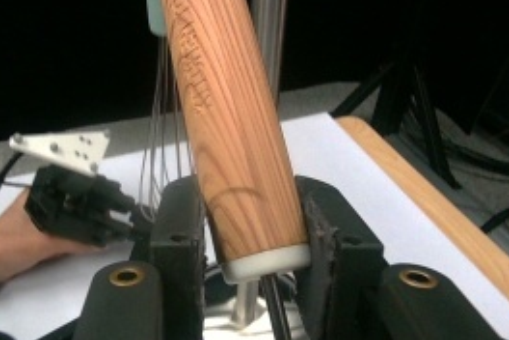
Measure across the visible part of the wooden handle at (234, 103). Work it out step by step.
True span ≈ 2.2 cm
Opposite edges: (186, 115), (271, 94)
Span in pixels = √((271 − 186)² + (115 − 94)²) = 88 px
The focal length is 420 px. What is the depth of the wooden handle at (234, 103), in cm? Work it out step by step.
Distance from the camera = focal length × true span ÷ span in pixels = 420 × 2.2 ÷ 88 = 10.5 cm
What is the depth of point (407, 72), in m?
1.445
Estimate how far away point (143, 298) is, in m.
0.068
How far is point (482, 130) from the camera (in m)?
1.633
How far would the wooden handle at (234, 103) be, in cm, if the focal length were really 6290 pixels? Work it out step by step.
Distance from the camera = focal length × true span ÷ span in pixels = 6290 × 2.2 ÷ 88 = 157.3 cm
